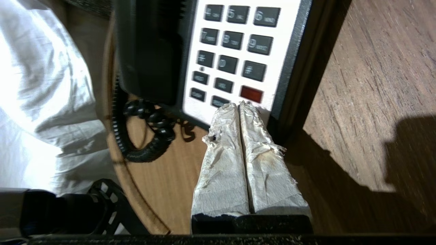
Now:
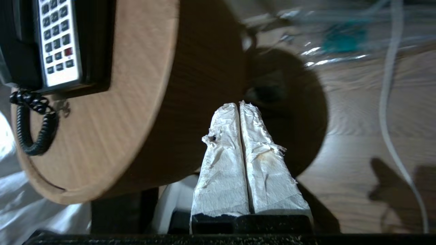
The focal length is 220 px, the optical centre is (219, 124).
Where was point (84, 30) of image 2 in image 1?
[299, 68]
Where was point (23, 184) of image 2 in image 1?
[95, 133]
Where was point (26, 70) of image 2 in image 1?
[160, 81]
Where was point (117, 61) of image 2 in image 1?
[321, 127]
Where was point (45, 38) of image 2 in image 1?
[205, 42]
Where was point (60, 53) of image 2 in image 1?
[230, 85]
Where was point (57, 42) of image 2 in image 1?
[229, 62]
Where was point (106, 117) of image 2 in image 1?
hidden
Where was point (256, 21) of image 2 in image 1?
out of view
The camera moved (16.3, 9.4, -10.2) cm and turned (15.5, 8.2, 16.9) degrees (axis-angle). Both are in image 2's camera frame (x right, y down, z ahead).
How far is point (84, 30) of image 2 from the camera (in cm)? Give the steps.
Same point in image 1: (299, 68)
Lens distortion: small
Without the rotation = (299, 68) rotated by (-15.5, -8.2, -16.9) degrees = (253, 114)
Disparity in x = 253 − 84 = 169 px
Pixels from centre = 253 − 219 = 34 px
Depth = (focal length × move right − pixels from centre × move ahead) / disparity = (220 × 16.3 − 34 × (-10.2)) / 169 = (3586 − (-346.8)) / 169 = 3932.8 / 169 = 23.3 cm
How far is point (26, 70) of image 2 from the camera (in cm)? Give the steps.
Same point in image 1: (160, 81)
Lens distortion: small
Without the rotation = (160, 81) rotated by (-15.5, -8.2, -16.9) degrees = (124, 164)
Disparity in x = 124 − 26 = 98 px
Pixels from centre = 124 − 219 = -95 px
Depth = (focal length × move right − pixels from centre × move ahead) / disparity = (220 × 16.3 − (-95) × (-10.2)) / 98 = (3586 − 969) / 98 = 2617 / 98 = 26.7 cm
